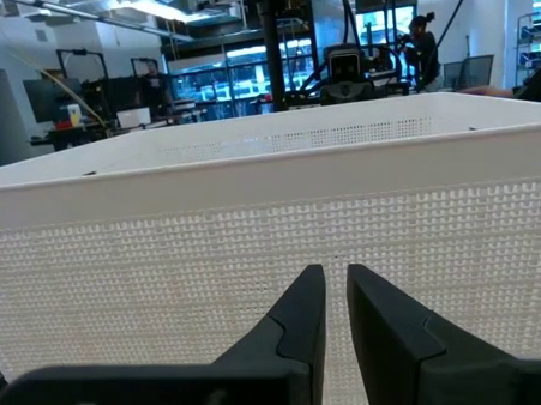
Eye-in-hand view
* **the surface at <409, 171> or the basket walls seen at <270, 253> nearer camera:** the surface at <409, 171>
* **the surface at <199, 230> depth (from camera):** 7.5 inches
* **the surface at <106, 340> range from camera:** 9.0 inches
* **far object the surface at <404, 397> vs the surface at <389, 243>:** the surface at <389, 243>
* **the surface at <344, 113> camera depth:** 16.9 inches
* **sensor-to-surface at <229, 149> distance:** 18.2 inches
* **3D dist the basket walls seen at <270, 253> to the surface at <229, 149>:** 11.5 inches
